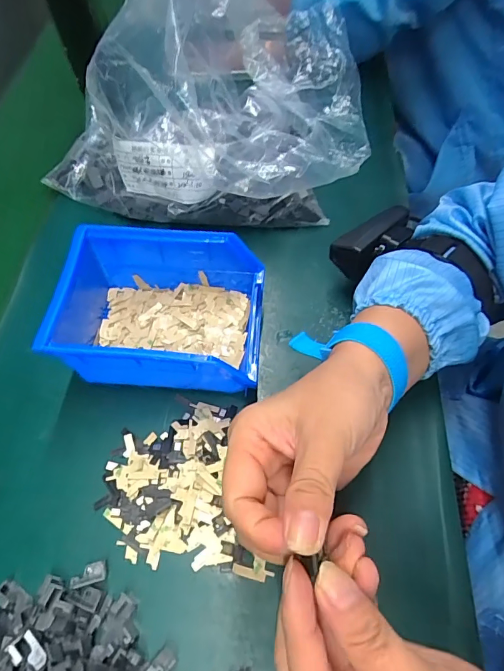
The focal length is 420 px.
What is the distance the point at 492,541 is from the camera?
0.31 m

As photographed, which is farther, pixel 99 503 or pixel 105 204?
pixel 105 204

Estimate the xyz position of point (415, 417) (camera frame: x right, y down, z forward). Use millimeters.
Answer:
(119, 60, 309)

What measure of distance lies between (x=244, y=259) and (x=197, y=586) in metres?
0.23

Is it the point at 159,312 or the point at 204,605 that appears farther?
the point at 159,312

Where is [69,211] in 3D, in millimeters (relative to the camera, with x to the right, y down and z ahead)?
(-184, -125, 427)

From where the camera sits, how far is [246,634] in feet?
0.82

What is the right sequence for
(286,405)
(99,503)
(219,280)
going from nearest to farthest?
1. (286,405)
2. (99,503)
3. (219,280)

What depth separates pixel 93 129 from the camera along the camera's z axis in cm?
41.4

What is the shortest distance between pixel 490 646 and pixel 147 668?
9.20 inches

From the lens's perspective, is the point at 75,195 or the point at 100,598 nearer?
the point at 100,598

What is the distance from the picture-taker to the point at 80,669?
0.733ft

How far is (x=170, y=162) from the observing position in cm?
36.0

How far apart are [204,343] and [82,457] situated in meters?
0.12

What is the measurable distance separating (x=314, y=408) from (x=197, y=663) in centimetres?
17.4

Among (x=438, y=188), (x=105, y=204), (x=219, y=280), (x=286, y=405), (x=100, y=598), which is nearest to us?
(x=286, y=405)

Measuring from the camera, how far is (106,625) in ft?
0.81

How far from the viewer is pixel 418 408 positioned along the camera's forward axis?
31.0 centimetres

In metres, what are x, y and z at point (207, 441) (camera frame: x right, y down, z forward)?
(-0.031, 0.074, 0.295)

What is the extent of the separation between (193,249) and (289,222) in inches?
4.96

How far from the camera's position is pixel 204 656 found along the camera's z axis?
24.7 centimetres

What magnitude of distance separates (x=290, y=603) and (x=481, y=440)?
256mm

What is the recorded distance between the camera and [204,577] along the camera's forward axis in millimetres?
263
